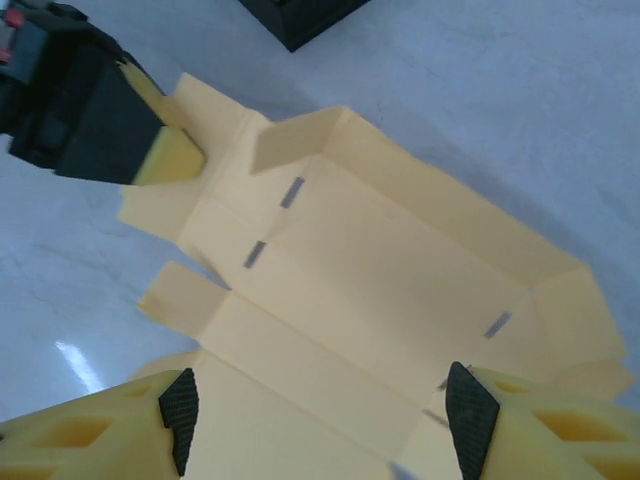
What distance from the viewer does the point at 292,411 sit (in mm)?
255

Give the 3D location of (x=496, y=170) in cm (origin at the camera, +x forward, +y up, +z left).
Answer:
(30.5, 5.5, -14.2)

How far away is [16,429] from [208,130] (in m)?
0.185

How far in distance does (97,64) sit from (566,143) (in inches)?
12.89

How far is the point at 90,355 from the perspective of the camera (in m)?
0.274

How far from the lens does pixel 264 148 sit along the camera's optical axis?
0.600ft

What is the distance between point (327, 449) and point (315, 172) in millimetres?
174

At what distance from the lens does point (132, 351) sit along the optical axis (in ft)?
0.899

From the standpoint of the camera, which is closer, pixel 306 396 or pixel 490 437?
pixel 490 437

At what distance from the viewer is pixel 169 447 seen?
7.8cm

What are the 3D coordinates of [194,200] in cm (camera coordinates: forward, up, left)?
(23.8, 2.5, 7.3)

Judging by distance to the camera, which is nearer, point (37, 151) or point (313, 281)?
point (37, 151)

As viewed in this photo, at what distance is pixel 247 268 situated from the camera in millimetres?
251

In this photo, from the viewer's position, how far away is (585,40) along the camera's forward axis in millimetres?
340

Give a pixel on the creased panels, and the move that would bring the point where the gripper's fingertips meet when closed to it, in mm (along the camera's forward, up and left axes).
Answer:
(380, 290), offset (159, 4, -40)

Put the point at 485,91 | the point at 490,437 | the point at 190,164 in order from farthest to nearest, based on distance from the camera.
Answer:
1. the point at 485,91
2. the point at 190,164
3. the point at 490,437

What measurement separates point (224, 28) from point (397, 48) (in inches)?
6.25

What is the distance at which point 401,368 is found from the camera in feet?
0.845
